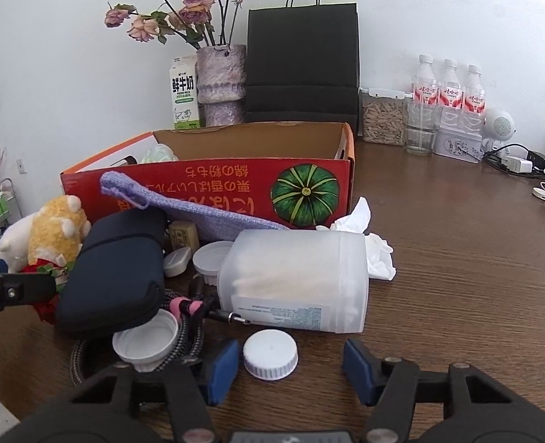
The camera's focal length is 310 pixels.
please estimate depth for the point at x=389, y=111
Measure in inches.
24.6 in
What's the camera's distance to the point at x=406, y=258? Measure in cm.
24.4 cm
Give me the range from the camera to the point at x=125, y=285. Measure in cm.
16.3 cm
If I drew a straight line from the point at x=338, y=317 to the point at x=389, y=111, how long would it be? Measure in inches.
23.4 in
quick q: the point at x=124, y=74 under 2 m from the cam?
yes
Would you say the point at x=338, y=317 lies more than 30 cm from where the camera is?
no
